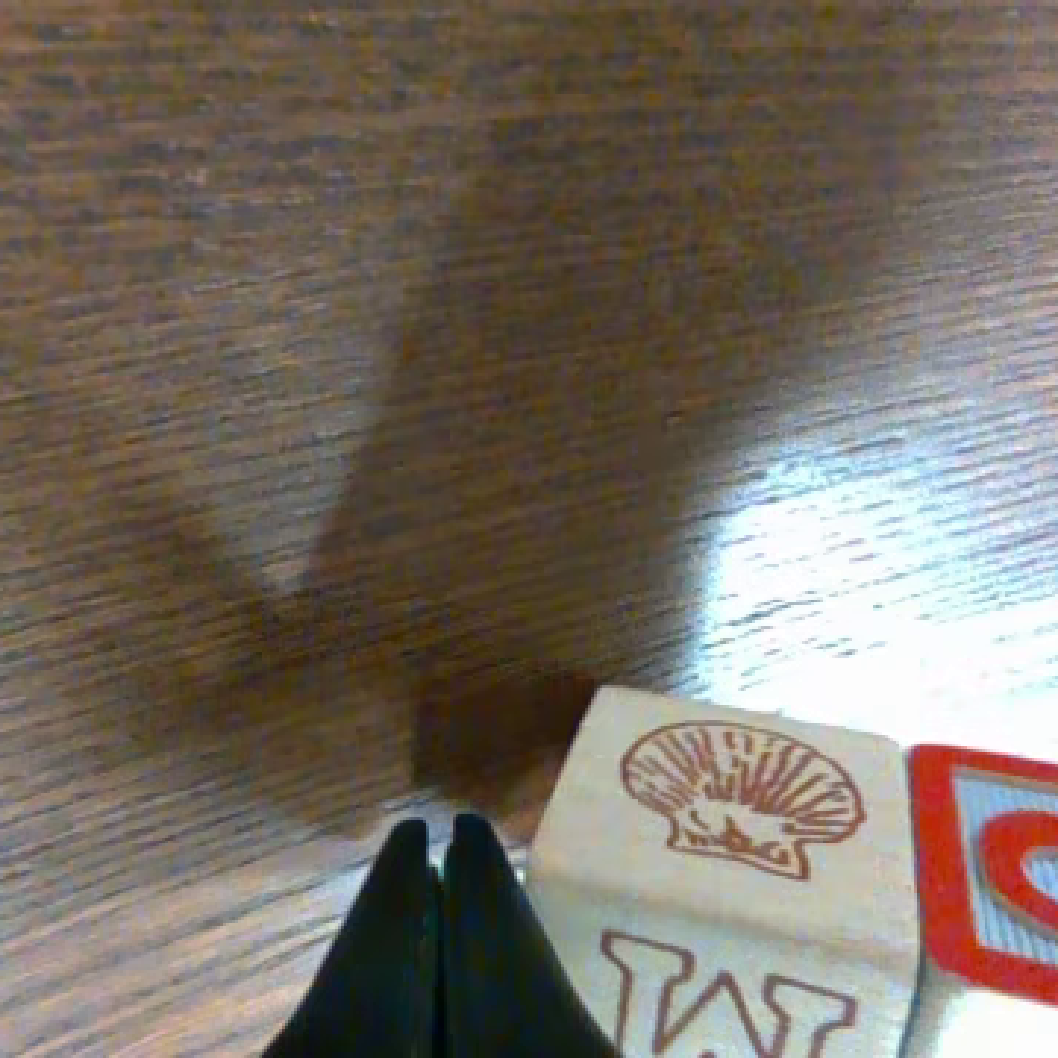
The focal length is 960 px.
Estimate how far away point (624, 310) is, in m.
0.088
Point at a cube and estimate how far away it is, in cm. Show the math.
Position in the image: (721, 853)
Edges: (527, 872), (912, 872)
Size in the image = 912 − 527 = 385 px
True size ≈ 3.3 cm
Depth = focal length × true size / size in the image = 960 × 3.3 / 385 = 8.2 cm
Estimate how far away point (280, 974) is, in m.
0.102
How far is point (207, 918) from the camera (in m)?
0.095
